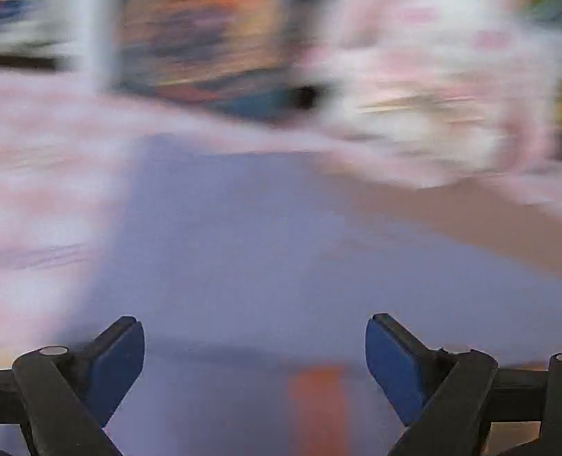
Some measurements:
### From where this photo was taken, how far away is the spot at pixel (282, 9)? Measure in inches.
15.3

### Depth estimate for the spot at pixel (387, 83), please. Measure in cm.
40.5

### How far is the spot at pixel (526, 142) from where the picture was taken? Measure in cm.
41.9

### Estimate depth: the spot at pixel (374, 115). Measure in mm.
416

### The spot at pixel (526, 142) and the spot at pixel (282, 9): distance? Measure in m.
0.239

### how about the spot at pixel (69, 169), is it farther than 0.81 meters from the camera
no

